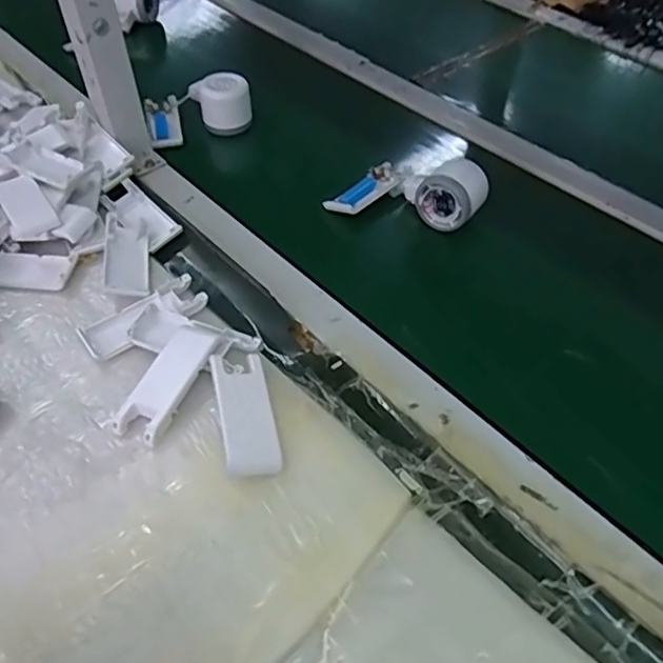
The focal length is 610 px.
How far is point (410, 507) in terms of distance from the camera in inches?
16.10

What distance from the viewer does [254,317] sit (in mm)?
522

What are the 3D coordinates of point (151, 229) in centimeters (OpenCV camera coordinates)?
(-17.4, -9.8, 58.2)

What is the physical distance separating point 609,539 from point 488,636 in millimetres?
109

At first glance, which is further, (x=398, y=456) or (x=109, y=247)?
(x=109, y=247)

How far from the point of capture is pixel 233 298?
53.0cm

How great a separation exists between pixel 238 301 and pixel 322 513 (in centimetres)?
20.7

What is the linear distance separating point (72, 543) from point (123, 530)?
33 millimetres

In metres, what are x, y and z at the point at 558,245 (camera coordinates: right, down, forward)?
(0.224, -0.085, 0.596)

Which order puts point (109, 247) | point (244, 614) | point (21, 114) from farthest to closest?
point (21, 114)
point (109, 247)
point (244, 614)

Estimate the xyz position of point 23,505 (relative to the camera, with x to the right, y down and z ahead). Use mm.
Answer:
(-209, 118, 410)

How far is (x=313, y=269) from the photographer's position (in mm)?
656

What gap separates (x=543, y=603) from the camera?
37.5cm

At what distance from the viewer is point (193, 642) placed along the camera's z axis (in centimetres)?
35.4

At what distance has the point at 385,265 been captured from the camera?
62.9 cm

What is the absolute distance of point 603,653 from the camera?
357mm

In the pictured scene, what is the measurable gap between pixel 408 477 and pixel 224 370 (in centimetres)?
15.8

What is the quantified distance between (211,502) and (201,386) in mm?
96

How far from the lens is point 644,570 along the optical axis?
38.9 centimetres

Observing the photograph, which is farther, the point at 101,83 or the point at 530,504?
the point at 101,83

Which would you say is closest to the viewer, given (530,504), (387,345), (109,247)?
(530,504)

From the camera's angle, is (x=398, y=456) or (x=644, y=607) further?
(x=398, y=456)

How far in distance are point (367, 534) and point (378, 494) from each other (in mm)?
29
